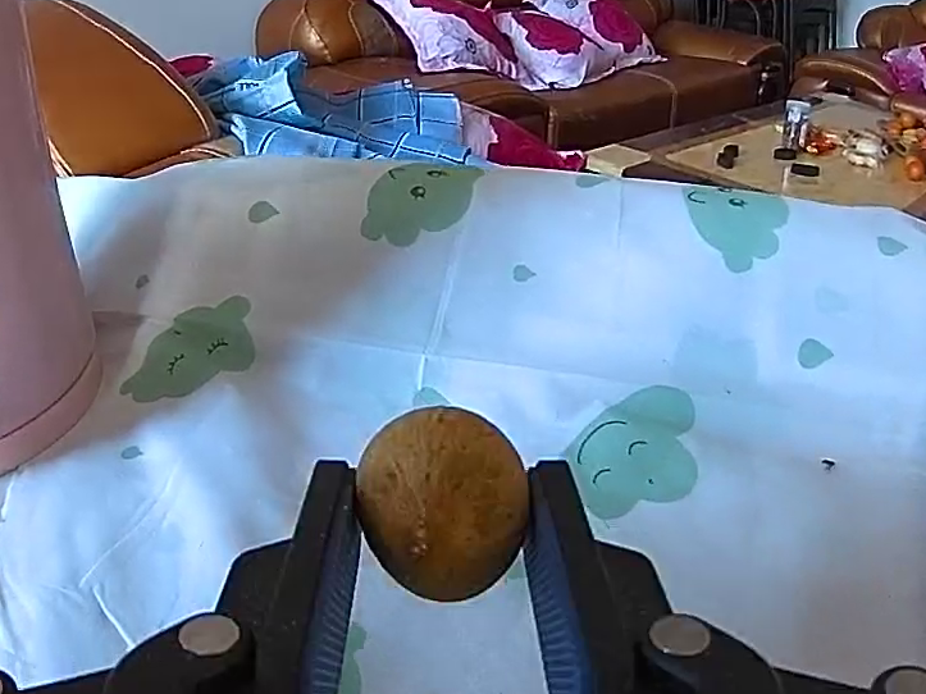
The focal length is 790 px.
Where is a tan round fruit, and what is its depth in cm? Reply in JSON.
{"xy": [442, 500], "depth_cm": 10.7}
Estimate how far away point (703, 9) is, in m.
3.81
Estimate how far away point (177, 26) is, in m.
2.42
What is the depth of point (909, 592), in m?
0.20
